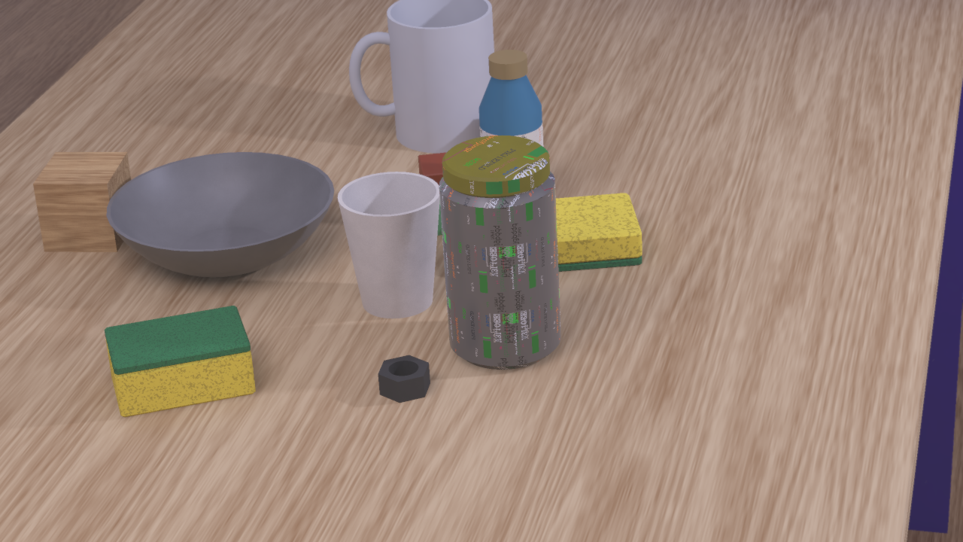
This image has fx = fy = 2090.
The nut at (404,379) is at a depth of 1.43 m.
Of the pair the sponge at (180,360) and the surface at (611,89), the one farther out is the surface at (611,89).
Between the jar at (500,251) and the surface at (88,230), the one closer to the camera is the jar at (500,251).
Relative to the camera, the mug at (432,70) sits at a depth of 1.76 m.
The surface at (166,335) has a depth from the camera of 1.45 m.
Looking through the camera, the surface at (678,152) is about 1.77 m away.
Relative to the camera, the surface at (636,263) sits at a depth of 1.59 m.
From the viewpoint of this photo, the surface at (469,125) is 1.79 m away.
